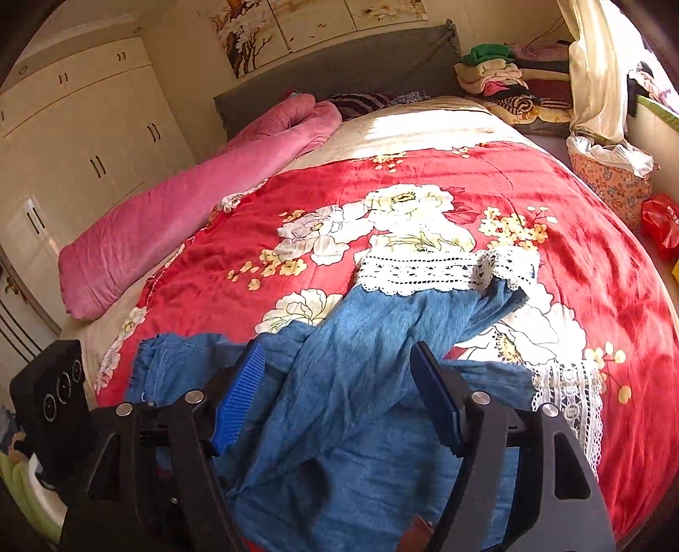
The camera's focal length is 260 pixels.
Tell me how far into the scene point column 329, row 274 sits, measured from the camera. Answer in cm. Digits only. 32.5
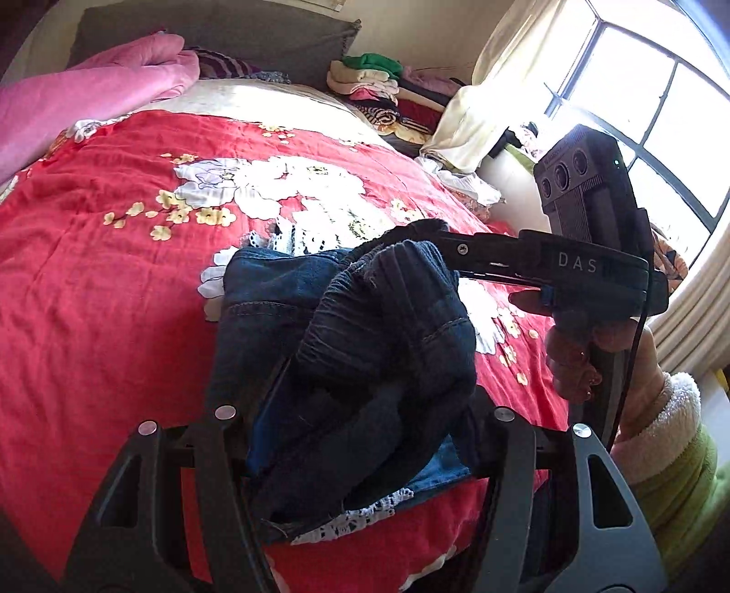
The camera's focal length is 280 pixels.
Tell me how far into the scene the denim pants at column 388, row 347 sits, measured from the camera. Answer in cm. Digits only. 9.4
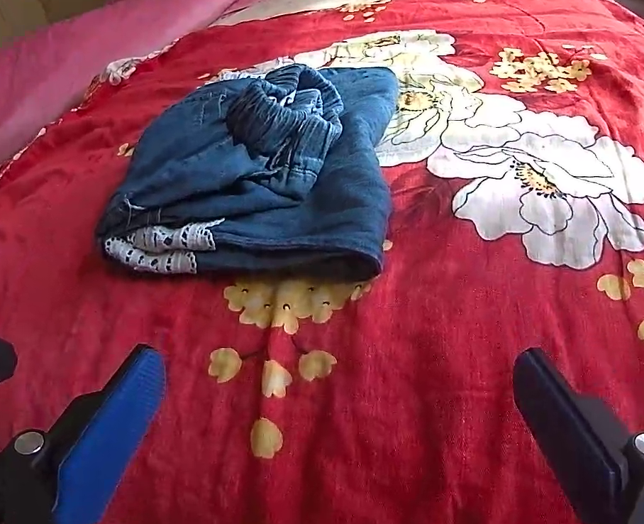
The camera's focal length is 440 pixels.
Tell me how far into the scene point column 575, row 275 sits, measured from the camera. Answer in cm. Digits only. 18.2
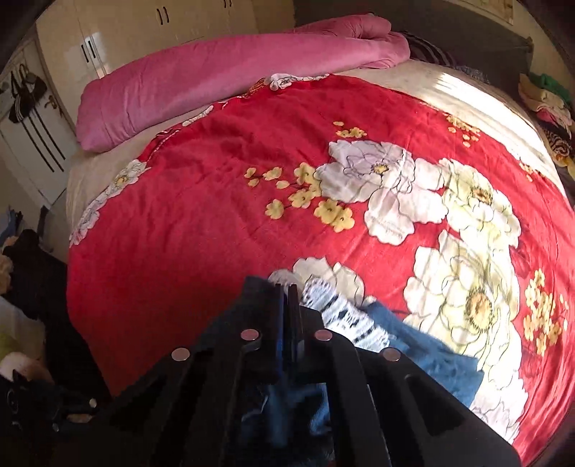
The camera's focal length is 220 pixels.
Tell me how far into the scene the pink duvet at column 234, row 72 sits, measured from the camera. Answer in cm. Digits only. 45.8
